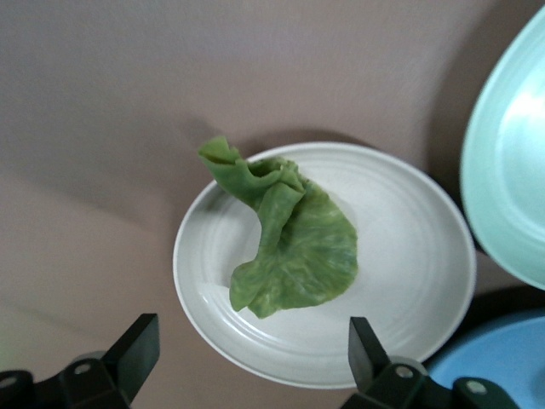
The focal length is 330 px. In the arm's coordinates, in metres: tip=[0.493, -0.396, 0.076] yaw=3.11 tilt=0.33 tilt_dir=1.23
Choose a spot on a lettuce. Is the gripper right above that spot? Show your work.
Lettuce: at (294, 247)
Where the gripper would land: (269, 259)
Error right in the image ≈ 0.016 m
Error up in the image ≈ 0.010 m
Image right, in the arm's axes = (cos(yaw), sin(yaw)) = (cos(3.11), sin(3.11)) = (-1.000, 0.032)
Image up, in the arm's axes = (-sin(yaw), cos(yaw)) = (-0.032, -1.000)
Move = error right · image right + error up · image up = 0.016 · (-1.000, 0.032) + 0.010 · (-0.032, -1.000) = (-0.016, -0.009) m
New position = tip + move = (0.493, -0.396) + (-0.016, -0.009) = (0.477, -0.405) m
Length of the move = √((-0.016)² + (-0.009)²) = 0.018 m
Lined up (within 0.02 m)? 0.018 < 0.02, so yes
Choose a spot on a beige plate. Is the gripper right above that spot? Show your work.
Beige plate: at (409, 282)
Where the gripper would land: (269, 259)
Error right in the image ≈ 0.097 m
Error up in the image ≈ -0.020 m
Image right, in the arm's axes = (cos(yaw), sin(yaw)) = (cos(3.11), sin(3.11)) = (-1.000, 0.032)
Image up, in the arm's axes = (-sin(yaw), cos(yaw)) = (-0.032, -1.000)
Move = error right · image right + error up · image up = 0.097 · (-1.000, 0.032) + (-0.020) · (-0.032, -1.000) = (-0.096, 0.023) m
New position = tip + move = (0.493, -0.396) + (-0.096, 0.023) = (0.397, -0.373) m
Length of the move = √((-0.096)² + 0.023²) = 0.099 m
Lined up (within 0.02 m)? 0.099 ≥ 0.02, so no
